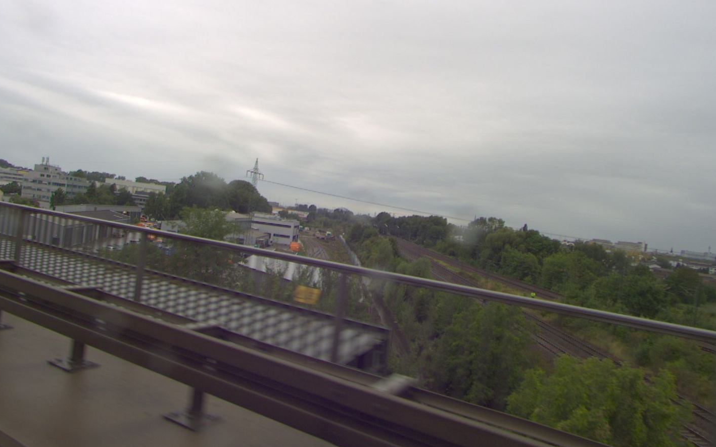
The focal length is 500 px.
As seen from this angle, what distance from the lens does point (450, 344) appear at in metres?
49.3

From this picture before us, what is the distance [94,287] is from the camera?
20.1 feet

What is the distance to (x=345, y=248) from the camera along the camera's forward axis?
29648 mm

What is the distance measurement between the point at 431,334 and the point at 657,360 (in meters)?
27.4

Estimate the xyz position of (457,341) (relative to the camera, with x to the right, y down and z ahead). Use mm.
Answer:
(9362, 10736, 47835)

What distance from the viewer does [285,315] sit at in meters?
23.4

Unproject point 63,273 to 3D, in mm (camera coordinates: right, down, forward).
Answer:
(-4001, 649, 6521)

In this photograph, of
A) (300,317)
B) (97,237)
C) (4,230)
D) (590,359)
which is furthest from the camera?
(590,359)

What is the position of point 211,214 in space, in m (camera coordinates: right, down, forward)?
(-11.08, -0.61, 36.99)

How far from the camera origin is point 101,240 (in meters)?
5.08

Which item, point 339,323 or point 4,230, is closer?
point 4,230

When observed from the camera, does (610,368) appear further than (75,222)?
Yes

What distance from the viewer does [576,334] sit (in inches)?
2763

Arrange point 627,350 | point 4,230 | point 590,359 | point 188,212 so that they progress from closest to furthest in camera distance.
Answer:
point 4,230 < point 590,359 < point 188,212 < point 627,350

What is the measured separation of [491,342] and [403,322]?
33951 mm

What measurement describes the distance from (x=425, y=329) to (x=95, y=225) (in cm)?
7144

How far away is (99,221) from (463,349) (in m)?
47.2

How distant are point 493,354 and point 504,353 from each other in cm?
88

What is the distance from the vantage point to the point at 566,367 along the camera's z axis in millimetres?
29482

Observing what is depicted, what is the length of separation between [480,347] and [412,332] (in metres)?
21.8

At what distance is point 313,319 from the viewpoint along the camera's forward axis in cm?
2584

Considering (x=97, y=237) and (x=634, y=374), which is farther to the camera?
(x=634, y=374)

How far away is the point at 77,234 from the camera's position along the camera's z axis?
17.6 feet
